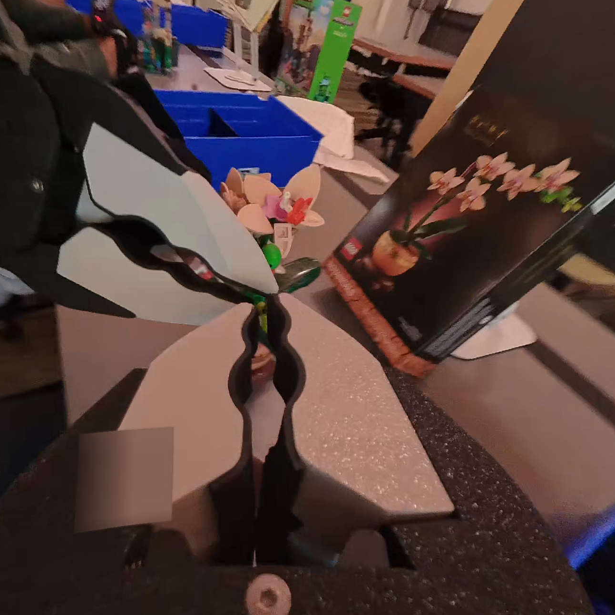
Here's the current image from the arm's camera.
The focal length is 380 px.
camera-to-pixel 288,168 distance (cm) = 74.6
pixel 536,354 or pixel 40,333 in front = pixel 536,354
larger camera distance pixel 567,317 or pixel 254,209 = pixel 567,317
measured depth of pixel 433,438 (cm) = 7.7
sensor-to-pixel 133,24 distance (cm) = 124.8
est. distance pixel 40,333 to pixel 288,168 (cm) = 102.3
